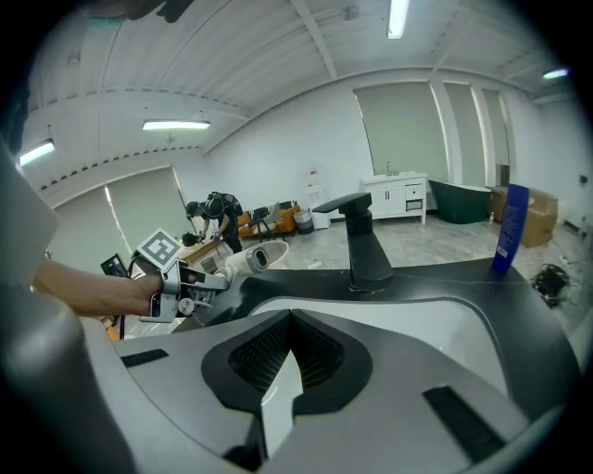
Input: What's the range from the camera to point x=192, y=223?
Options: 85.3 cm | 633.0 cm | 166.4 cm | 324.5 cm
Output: 324.5 cm
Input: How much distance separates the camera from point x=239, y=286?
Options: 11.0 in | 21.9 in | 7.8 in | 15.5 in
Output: 15.5 in
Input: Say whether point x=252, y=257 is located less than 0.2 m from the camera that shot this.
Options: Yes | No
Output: No
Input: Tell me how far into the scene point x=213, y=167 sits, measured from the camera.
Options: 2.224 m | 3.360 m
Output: 3.360 m
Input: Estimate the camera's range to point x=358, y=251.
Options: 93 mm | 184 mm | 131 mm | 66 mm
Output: 184 mm
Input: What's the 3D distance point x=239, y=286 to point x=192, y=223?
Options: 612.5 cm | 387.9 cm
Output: 387.9 cm
